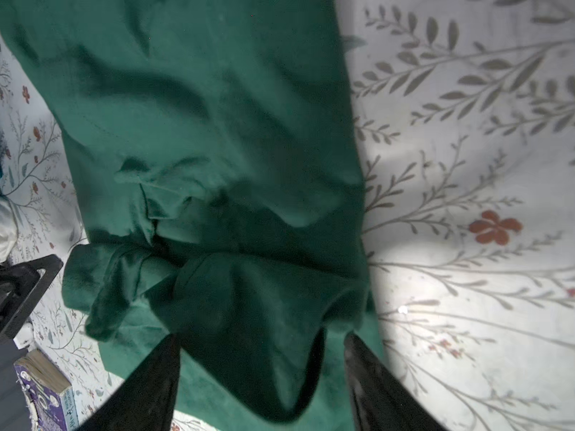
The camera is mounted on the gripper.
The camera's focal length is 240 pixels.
- How far off is pixel (404, 372) from whoever took this picture?
A: 13.8 cm
B: 9.1 cm
C: 20.8 cm
- A
- Which is at less depth: pixel (219, 132) or pixel (57, 375)?
A: pixel (219, 132)
B: pixel (57, 375)
- A
- Check whether the distance from the camera to pixel (330, 403) exceeds 26 cm.
A: Yes
B: No
- B
- Estimate the distance between the camera and pixel (358, 344).
A: 8.8 cm
B: 17.6 cm
- A
